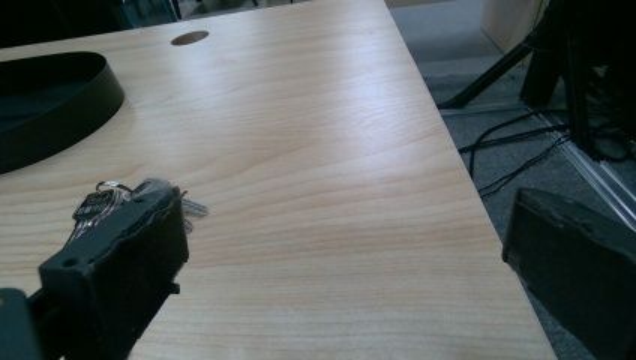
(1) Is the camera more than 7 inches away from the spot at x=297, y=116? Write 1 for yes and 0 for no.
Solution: 1
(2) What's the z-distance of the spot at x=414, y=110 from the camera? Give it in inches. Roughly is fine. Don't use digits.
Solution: nine inches
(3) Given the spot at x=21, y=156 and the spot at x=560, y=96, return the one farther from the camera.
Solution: the spot at x=560, y=96
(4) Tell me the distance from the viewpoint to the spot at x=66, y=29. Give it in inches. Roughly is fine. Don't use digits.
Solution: forty-eight inches
